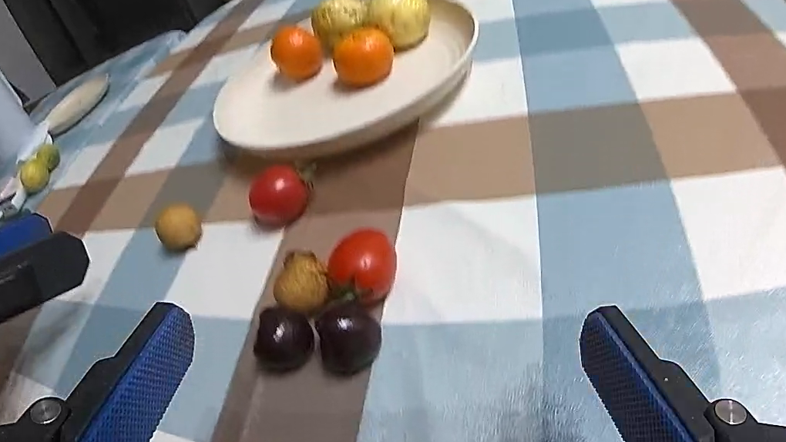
- How much is the width of the tomato near column 362, row 265?
(1) 1 centimeter
(2) 3 centimeters
- 2
- Which one is less deep in the scene, the tomato near column 362, row 265 or the plate near column 263, row 112?
(1) the plate
(2) the tomato
- 2
- If I drew a straight line from the tomato near column 362, row 265 to the plate near column 263, row 112, how long would it be?
(1) 10 centimeters
(2) 20 centimeters
(3) 42 centimeters
(4) 85 centimeters
- 2
